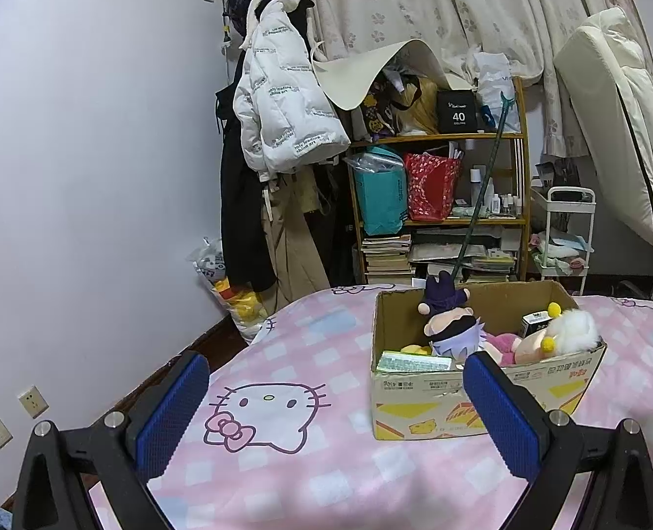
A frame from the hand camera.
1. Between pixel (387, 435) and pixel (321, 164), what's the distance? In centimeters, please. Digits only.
115.8
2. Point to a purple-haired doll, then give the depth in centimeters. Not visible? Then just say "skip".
(454, 334), 29.6 cm
